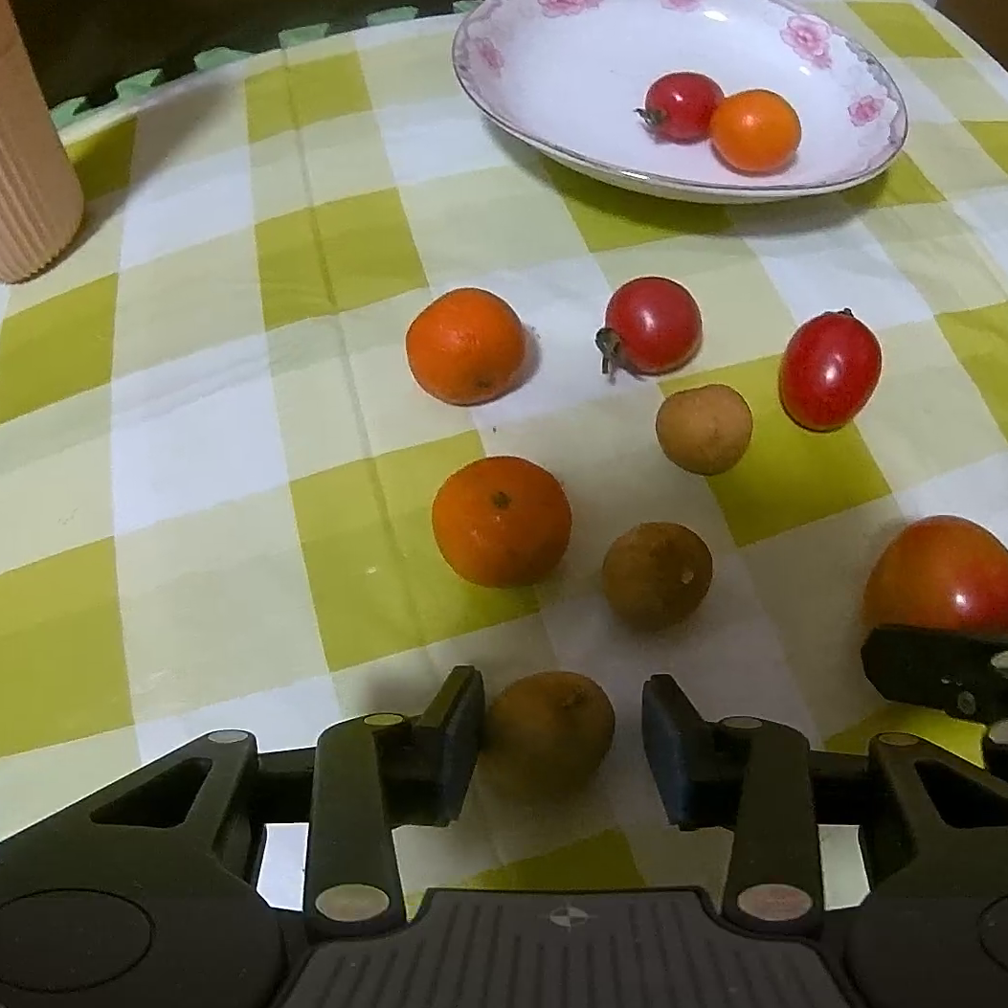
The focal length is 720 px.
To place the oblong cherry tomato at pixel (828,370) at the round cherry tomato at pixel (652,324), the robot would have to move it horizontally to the left in the image.
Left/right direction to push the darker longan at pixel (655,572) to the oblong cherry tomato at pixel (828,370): right.
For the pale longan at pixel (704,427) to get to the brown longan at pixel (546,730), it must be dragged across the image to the left.
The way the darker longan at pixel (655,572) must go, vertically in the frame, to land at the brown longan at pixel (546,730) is down.
